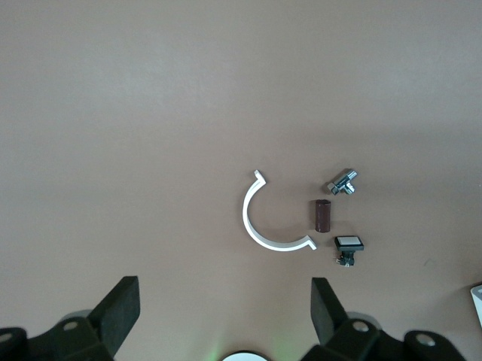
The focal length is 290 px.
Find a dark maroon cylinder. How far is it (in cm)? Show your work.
Position in the image: (324, 204)
Opposite edges: (323, 199), (323, 232)
Apparent span = 232 - 199 = 33 px
Actual span ≈ 6.6 cm
Depth = focal length * actual span / apparent span = 290 * 6.6 / 33 = 58.0 cm
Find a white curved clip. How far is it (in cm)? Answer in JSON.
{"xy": [275, 246], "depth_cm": 59.7}
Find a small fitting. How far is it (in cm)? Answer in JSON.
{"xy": [342, 183], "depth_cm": 55.6}
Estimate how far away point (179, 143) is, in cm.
56.9
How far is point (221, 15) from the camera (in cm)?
50.8
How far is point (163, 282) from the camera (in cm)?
65.2
